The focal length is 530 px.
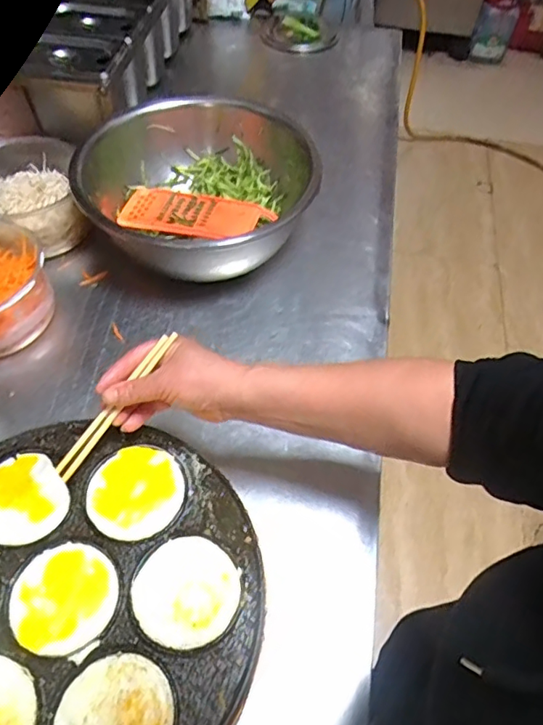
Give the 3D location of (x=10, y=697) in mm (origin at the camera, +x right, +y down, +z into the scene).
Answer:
(-194, 249, 396)

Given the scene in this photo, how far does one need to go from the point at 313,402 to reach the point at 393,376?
0.069 m

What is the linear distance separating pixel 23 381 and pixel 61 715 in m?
0.402

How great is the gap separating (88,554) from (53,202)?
516 mm

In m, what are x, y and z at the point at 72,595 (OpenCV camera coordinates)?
(-0.165, 0.192, 0.439)

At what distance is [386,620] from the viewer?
4.101ft

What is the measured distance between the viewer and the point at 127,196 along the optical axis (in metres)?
0.841

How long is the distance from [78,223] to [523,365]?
0.623m

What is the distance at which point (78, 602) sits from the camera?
437 mm

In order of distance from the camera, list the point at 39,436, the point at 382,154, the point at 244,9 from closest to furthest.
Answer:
the point at 39,436
the point at 382,154
the point at 244,9

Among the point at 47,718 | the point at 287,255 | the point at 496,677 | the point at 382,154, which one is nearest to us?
the point at 496,677

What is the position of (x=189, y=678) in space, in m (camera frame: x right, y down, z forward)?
(-0.063, 0.242, 0.408)

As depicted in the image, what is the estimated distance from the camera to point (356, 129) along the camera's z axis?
3.730 ft

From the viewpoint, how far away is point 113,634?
16.65 inches

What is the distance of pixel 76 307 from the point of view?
0.744 metres

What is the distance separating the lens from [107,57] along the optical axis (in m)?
0.810

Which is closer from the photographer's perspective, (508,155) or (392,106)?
(392,106)

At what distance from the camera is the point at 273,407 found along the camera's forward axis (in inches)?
17.85

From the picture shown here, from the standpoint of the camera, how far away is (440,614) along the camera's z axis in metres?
0.632

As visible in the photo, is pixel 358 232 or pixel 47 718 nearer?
pixel 47 718

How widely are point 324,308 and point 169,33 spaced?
71.3 cm

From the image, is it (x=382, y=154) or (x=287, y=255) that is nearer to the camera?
(x=287, y=255)

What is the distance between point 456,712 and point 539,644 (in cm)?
6.1
